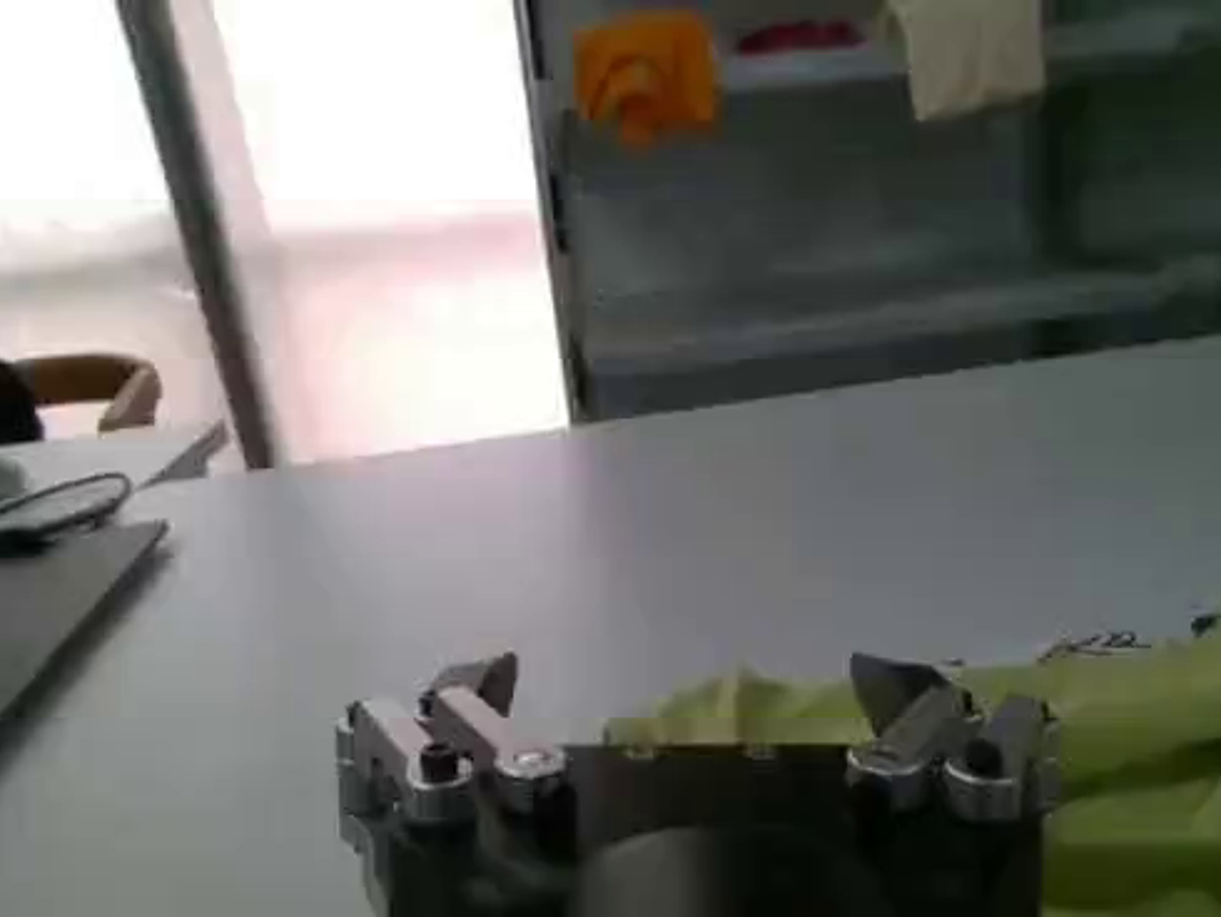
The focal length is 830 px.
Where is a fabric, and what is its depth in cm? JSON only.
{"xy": [973, 71], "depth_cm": 109.8}
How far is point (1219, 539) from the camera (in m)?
0.369
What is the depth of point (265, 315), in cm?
166.5
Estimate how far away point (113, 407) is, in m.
1.252
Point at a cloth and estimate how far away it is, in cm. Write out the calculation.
Location: (646, 66)
Edges: (575, 82), (712, 76)
Size in the image = √((712 - 575)² + (82 - 76)²) = 137 px
True size ≈ 17.6 cm
Depth = focal length × true size / size in the image = 830 × 17.6 / 137 = 106.6 cm
